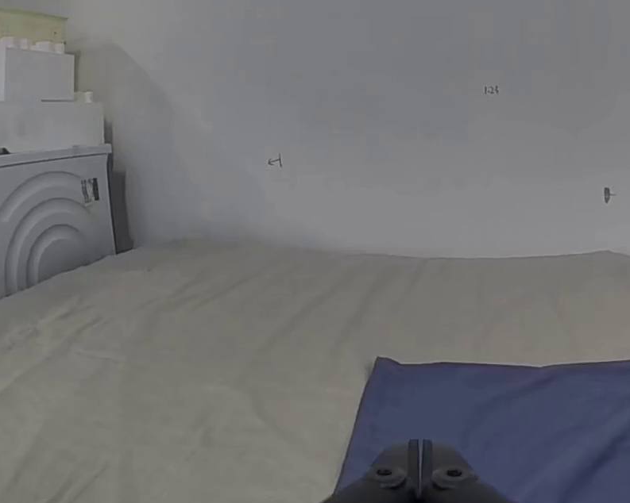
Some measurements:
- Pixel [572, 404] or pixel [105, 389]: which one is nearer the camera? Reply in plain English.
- Pixel [572, 404].
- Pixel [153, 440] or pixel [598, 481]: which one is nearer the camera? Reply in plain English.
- Pixel [598, 481].
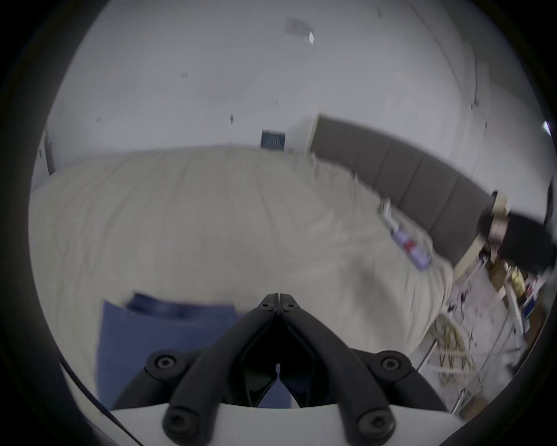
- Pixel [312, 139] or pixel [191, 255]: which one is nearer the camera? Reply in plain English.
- Pixel [191, 255].
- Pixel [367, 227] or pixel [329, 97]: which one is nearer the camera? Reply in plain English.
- Pixel [367, 227].
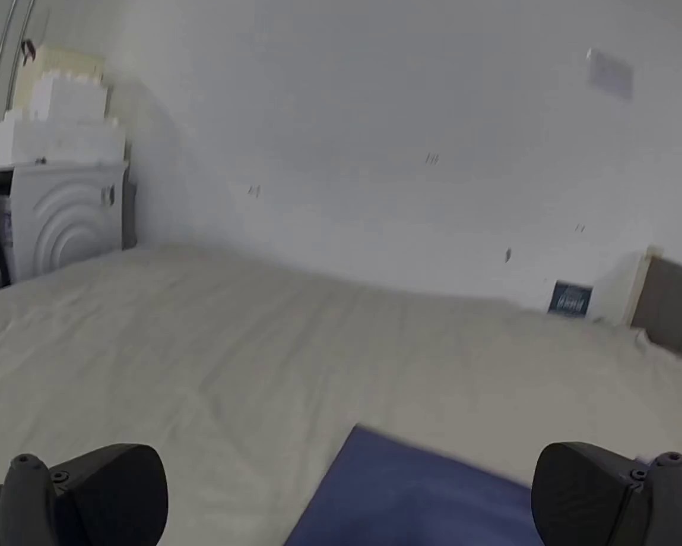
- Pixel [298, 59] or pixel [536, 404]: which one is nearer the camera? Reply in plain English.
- Pixel [536, 404].
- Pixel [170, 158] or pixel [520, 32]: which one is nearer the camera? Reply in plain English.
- Pixel [520, 32].
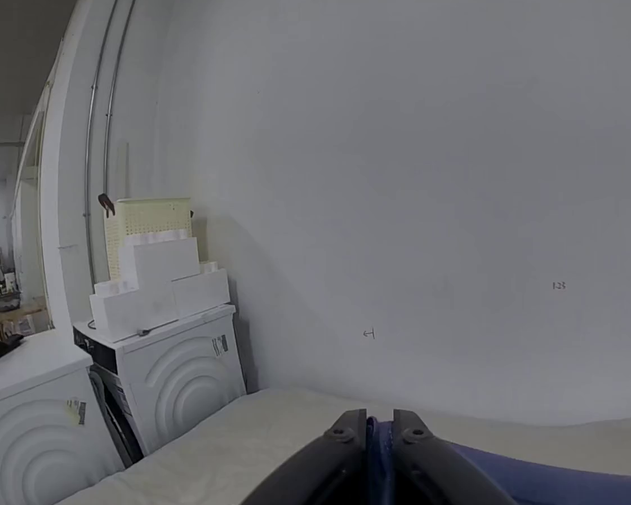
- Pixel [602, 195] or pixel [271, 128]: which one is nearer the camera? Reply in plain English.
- Pixel [602, 195].
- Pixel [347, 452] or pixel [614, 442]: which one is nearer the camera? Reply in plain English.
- Pixel [347, 452].
